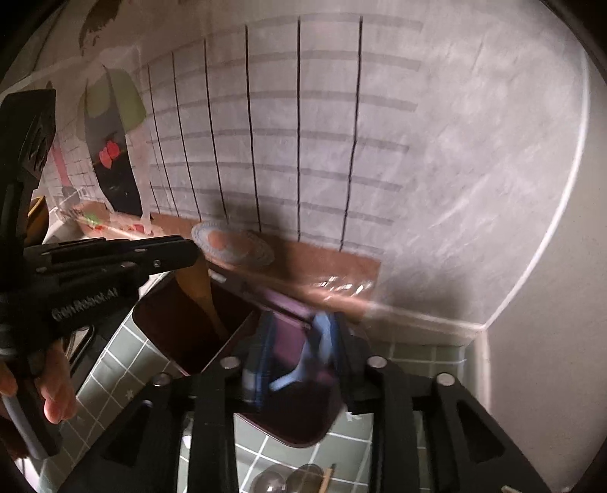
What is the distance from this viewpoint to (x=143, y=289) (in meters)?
0.317

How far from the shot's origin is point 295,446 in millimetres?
103

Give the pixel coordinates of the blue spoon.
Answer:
(323, 341)

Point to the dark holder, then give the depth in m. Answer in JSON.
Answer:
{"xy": [166, 325], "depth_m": 0.183}

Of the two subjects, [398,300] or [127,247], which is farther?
[398,300]

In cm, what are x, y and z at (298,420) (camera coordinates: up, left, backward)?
(-9.8, 0.2, -11.6)

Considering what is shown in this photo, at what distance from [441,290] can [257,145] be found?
0.693 ft

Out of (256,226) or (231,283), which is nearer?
(231,283)

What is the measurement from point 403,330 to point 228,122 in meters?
0.267

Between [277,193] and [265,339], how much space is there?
0.443 feet

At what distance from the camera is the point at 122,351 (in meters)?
0.229

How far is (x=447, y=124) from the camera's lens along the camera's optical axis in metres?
0.111

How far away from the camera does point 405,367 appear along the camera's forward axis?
0.721 ft

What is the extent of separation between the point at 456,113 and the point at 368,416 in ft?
0.893

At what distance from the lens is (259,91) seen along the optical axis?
0.138 metres

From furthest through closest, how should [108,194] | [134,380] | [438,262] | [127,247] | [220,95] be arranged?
[108,194]
[134,380]
[438,262]
[220,95]
[127,247]

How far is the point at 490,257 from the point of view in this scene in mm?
153

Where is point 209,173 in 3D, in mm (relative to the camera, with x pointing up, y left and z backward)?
(82, 90, -203)

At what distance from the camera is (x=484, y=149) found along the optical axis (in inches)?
4.27
